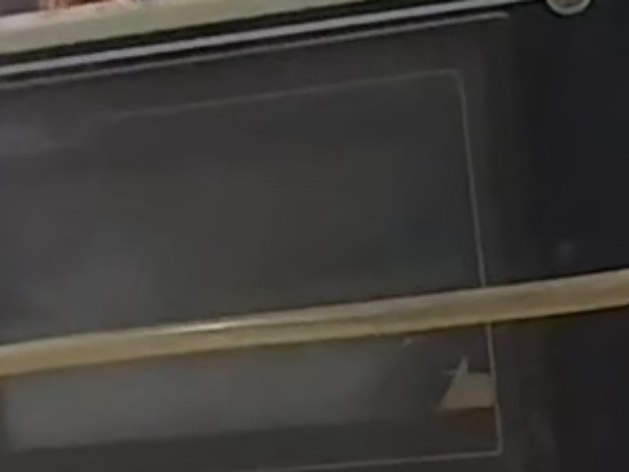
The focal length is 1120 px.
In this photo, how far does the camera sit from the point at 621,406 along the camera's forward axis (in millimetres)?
343

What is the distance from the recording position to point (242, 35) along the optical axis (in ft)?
1.174

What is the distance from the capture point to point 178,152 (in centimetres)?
36.3

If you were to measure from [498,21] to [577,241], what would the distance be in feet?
0.232

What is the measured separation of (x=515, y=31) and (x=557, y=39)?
0.043 ft

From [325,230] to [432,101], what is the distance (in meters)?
0.053

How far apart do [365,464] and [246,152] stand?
4.24 inches

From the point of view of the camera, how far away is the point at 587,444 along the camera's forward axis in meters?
0.346

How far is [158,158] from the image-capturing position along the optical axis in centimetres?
36.5

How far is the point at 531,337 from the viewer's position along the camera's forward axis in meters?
0.343

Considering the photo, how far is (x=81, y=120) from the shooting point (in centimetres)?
36.6

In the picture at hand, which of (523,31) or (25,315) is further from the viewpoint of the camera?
(25,315)

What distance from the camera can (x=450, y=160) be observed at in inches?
13.29

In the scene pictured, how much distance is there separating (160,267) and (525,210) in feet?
0.389

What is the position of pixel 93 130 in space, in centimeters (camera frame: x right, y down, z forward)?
(-7.1, -3.4, 36.6)

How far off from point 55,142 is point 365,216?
0.104m

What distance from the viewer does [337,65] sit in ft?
1.142

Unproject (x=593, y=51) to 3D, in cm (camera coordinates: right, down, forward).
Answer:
(8.5, -5.6, 33.6)

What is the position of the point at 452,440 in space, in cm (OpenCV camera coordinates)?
(4.4, 6.5, 35.3)
